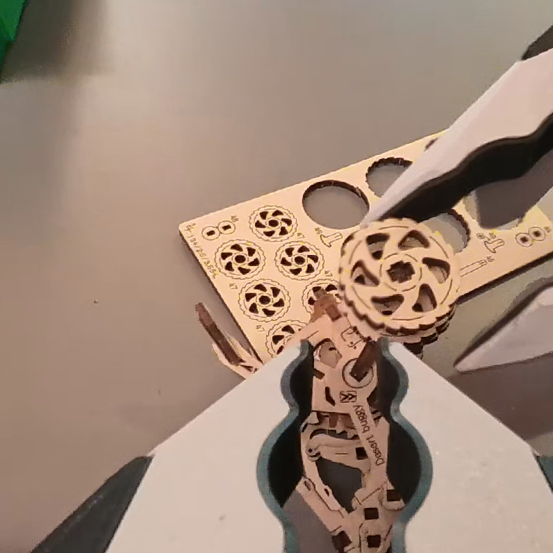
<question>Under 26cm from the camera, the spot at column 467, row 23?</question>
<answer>No.</answer>
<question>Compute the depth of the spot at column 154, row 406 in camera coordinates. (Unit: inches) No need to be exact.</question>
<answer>Around 9in.</answer>
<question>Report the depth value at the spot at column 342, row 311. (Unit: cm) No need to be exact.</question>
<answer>Around 15cm.</answer>
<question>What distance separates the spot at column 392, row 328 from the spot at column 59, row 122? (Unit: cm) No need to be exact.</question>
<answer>Around 23cm.</answer>
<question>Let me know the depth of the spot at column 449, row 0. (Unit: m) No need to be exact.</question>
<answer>Around 0.41m.</answer>
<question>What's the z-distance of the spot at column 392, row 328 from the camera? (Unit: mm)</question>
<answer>Around 139mm.</answer>
